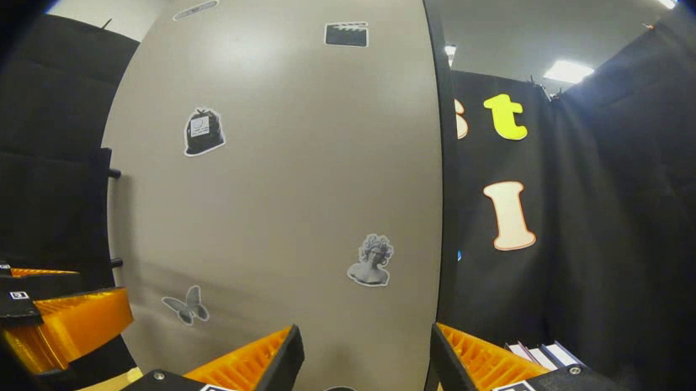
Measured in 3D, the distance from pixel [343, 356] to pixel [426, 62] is 34.8 cm.
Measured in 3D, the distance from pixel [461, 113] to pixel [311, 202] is 123.6 cm.
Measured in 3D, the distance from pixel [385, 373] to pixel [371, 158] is 24.6 cm.
